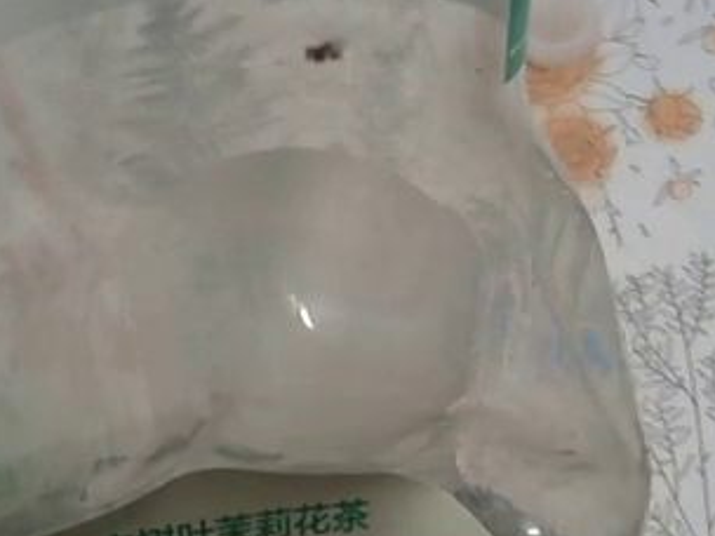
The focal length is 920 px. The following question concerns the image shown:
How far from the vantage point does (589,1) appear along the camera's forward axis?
1.306 feet

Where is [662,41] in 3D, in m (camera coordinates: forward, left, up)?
(0.387, -0.120, 0.089)

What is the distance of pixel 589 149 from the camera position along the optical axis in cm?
38.4

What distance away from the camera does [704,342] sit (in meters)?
0.36

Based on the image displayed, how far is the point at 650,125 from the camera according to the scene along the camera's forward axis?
1.248 feet

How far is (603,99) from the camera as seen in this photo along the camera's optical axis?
15.25 inches

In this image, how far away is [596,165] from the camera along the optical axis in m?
0.38

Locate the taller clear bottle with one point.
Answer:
(243, 417)

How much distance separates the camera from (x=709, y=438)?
34.8 cm

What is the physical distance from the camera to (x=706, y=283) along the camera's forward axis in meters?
0.36
